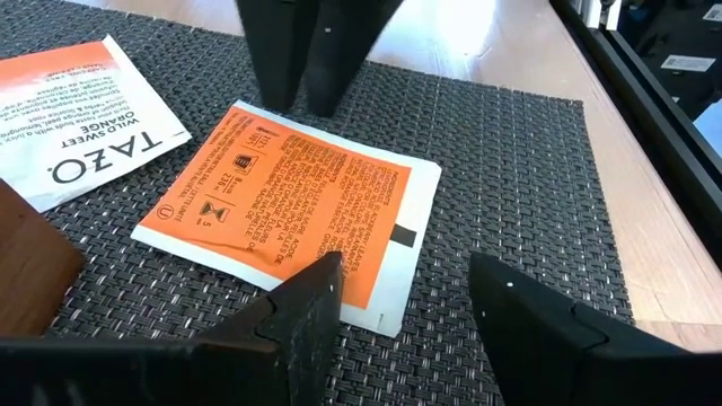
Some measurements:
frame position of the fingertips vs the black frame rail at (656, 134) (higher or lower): lower
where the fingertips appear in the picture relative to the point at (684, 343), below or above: above
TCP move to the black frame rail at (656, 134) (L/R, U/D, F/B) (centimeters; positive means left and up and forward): [-12.6, +3.0, +7.4]
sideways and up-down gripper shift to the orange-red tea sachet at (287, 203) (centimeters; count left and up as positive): [+3.8, +1.2]
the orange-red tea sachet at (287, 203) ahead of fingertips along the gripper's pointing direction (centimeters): 2.7
